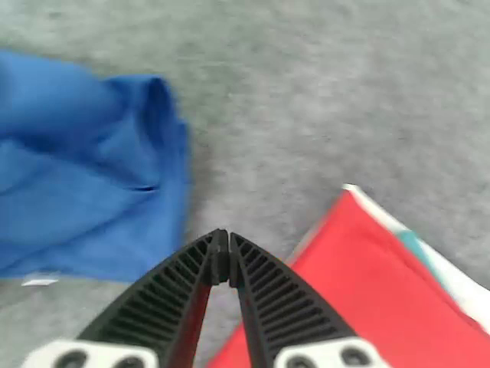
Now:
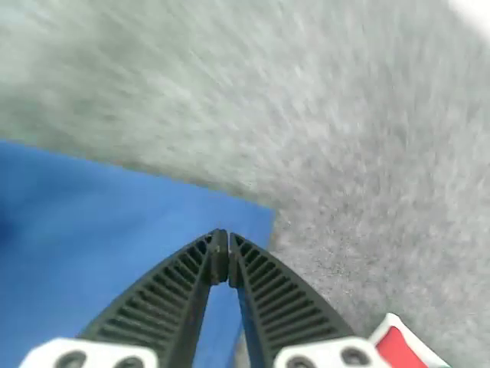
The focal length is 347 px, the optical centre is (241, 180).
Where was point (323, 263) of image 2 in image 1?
[278, 147]
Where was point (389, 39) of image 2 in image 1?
out of view
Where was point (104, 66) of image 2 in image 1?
out of view
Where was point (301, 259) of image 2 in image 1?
[257, 144]
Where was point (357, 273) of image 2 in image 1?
[312, 154]
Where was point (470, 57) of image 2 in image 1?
out of view
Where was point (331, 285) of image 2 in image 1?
[288, 167]
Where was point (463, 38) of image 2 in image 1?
out of view
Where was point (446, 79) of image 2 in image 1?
out of view
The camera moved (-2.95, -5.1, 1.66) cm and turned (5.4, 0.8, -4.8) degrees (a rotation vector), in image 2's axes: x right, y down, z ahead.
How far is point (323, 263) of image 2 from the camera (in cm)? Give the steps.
Same point in image 1: (278, 147)
Lens distortion: small
Without the rotation = (278, 147) rotated by (-5.4, -0.8, 4.8) degrees = (274, 183)
Parallax in y = 183 − 263 = -80 px
Pixels from centre = 183 − 180 = 3 px
Depth = (focal length × move down − pixels from centre × move ahead) / parallax = (347 × (-5.1) − 3 × 1.66) / (-80) = (-1769.7 − 4.98) / (-80) = -1774.68 / (-80) = 22.2 cm
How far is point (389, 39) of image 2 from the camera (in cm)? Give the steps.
Same point in image 1: out of view, so can't triangulate
Depth by eye ≈ 22.2 cm
